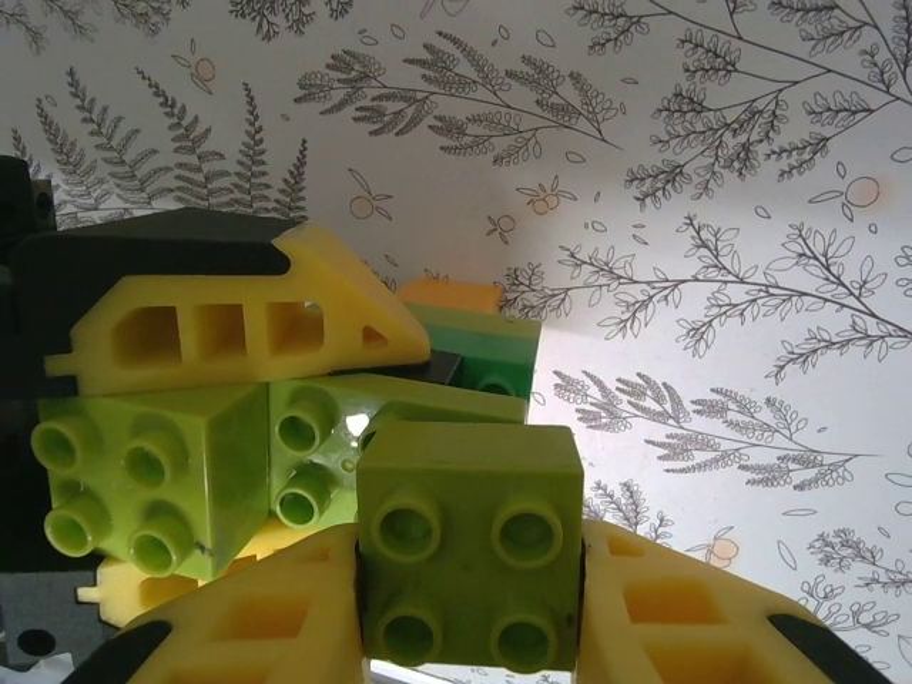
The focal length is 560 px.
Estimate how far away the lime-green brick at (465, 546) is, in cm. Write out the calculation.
True size ≈ 3.1 cm
Opposite edges: (359, 544), (580, 550)
Size in the image = √((580 − 359)² + (550 − 544)²) = 221 px
Distance = focal length × true size ÷ size in the image = 560 × 3.1 ÷ 221 = 7.9 cm
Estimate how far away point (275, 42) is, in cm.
18.8
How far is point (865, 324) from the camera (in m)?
0.177
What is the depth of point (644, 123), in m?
0.173
